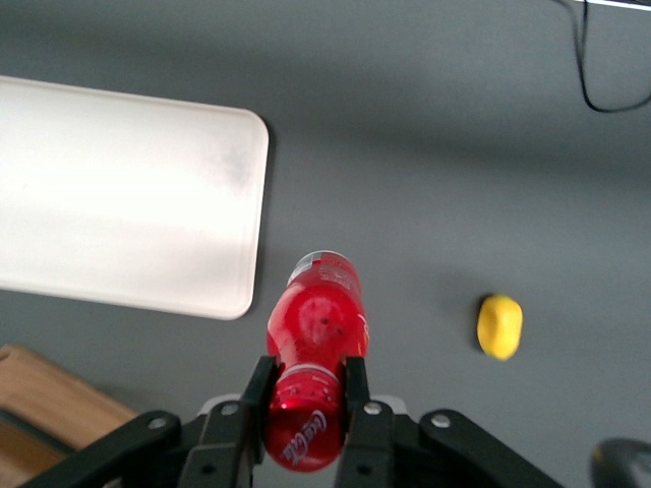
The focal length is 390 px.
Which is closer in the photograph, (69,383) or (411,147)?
(411,147)

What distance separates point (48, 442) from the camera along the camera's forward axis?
0.450 m

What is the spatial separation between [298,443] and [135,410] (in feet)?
1.789

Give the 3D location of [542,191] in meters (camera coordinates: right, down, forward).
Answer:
(0.271, -0.067, 0.496)

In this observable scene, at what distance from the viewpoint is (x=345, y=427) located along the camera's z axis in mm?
124

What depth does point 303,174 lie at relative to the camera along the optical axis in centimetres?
49.6

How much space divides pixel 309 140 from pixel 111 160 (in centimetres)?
25.3

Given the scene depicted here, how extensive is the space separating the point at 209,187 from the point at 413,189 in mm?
260

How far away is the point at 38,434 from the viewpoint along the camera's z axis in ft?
1.483

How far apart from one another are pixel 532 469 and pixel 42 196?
0.602 m

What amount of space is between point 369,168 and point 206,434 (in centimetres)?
42.9

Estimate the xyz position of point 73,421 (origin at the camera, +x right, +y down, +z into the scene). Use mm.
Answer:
(-327, 226, 494)

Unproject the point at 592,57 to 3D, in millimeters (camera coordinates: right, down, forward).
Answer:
(316, -225, 467)

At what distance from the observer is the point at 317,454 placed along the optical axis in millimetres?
121

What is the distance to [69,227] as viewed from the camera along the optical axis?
0.511 meters

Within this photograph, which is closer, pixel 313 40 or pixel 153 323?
pixel 313 40

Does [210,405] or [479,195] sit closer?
[210,405]

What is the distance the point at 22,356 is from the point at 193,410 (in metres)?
0.243

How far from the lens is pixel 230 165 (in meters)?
0.493

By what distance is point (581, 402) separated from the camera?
1.802 feet

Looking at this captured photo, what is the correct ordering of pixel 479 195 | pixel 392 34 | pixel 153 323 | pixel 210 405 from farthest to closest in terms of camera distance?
pixel 153 323 > pixel 479 195 > pixel 392 34 > pixel 210 405

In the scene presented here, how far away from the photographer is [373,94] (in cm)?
47.7

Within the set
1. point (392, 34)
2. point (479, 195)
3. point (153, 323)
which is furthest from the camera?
point (153, 323)
